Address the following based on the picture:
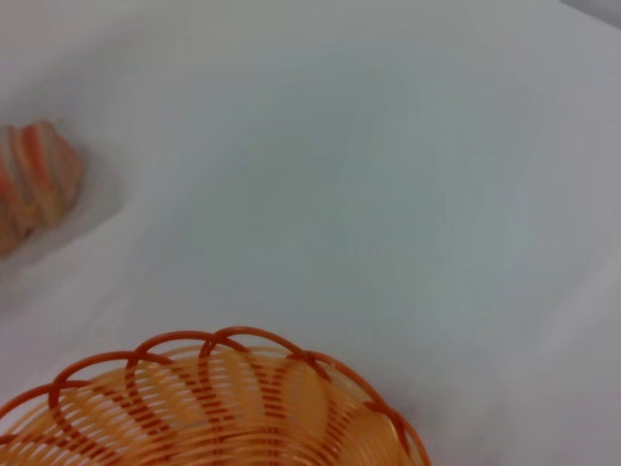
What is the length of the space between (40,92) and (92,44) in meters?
0.052

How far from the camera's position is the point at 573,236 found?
311 mm

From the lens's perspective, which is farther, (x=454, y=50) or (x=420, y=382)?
(x=454, y=50)

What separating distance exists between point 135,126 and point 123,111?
1.8 centimetres

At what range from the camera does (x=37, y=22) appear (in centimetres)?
44.9

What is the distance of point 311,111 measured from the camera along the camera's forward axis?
15.06 inches

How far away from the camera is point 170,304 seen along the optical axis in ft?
1.056

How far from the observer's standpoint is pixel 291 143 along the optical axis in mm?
371

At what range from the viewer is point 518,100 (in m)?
0.361

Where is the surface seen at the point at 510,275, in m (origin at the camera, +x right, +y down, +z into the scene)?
(0.100, 0.021, 0.305)

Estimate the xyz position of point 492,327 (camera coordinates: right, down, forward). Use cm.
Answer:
(8.7, 4.7, 29.4)

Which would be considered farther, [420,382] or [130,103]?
[130,103]

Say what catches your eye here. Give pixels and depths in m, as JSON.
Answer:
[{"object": "bread", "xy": [34, 180], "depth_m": 0.325}]

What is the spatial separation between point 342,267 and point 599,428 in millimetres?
143

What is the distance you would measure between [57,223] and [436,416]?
24.2 cm

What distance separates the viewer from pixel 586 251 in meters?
0.306

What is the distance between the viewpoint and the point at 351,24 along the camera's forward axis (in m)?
0.416
